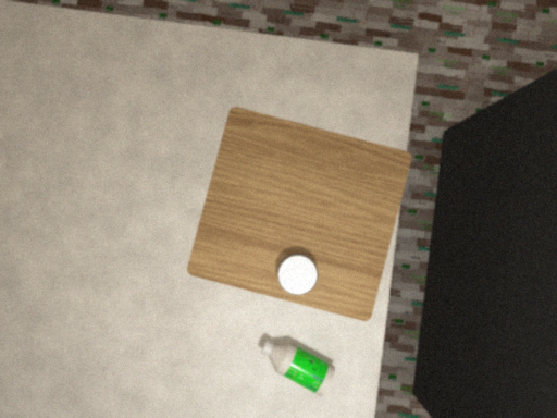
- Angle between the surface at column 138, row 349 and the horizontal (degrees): 0
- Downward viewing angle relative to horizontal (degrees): 88
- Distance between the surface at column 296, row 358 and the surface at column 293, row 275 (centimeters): 16.4
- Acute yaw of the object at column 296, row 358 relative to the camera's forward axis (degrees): 64
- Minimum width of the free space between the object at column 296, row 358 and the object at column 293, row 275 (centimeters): 9.8
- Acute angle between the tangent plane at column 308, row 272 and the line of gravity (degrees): 90
